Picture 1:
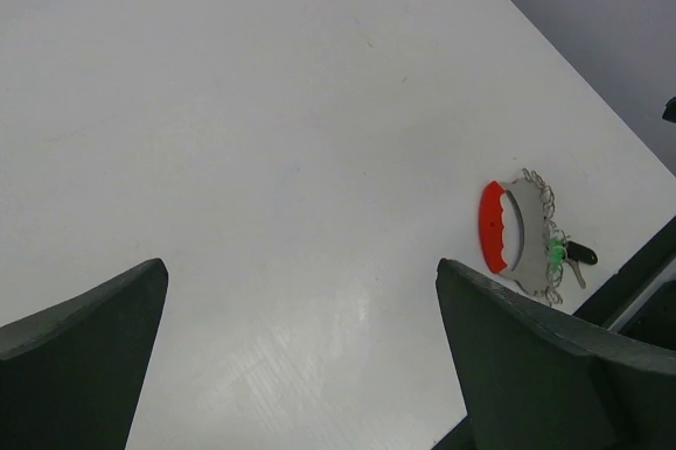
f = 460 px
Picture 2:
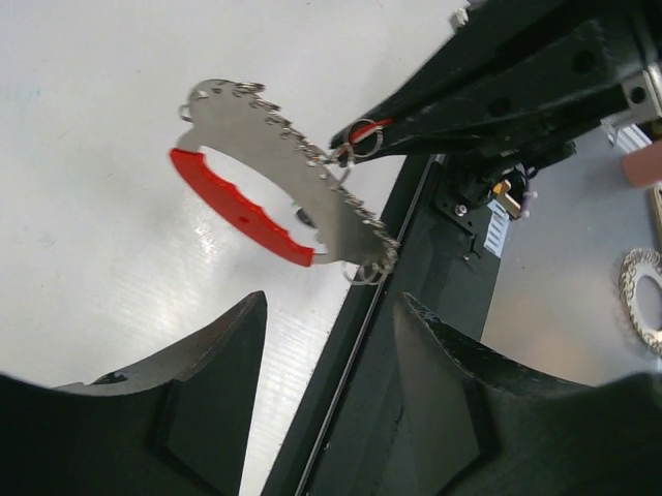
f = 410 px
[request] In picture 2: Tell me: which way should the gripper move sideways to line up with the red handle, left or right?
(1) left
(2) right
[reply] 1
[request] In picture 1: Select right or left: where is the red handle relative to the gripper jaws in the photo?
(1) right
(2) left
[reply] 1
